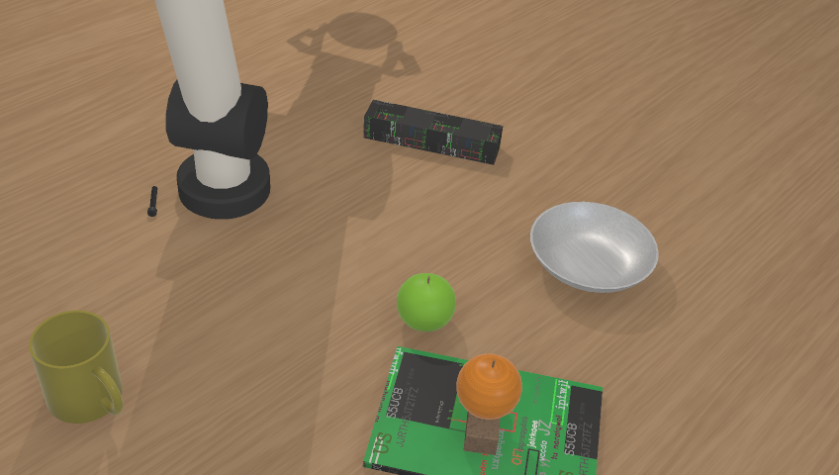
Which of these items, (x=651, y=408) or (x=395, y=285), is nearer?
(x=651, y=408)

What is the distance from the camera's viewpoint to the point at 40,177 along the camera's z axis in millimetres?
1330

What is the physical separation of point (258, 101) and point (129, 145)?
0.271 metres

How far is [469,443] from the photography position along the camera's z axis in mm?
1020

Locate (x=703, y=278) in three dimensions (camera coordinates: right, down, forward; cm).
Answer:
(37.7, 5.4, 126.9)

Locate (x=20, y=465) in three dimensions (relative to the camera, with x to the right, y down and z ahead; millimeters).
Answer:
(-413, 236, 992)

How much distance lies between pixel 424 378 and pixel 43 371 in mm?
410

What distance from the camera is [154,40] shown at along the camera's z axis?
1611 millimetres

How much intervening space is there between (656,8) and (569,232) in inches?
27.70

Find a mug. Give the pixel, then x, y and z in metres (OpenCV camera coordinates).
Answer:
(84, 380), at (-0.347, 0.148, 0.994)

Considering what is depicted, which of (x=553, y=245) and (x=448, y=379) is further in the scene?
(x=553, y=245)

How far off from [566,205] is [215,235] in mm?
473

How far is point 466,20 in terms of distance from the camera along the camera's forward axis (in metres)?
1.729

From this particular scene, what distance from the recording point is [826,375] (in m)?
1.158

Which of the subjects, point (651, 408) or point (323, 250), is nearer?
point (651, 408)

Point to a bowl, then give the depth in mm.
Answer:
(594, 246), 1295 mm

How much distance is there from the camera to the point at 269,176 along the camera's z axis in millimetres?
1322

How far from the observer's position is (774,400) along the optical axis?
3.686 ft

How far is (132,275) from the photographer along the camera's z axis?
120.3 centimetres
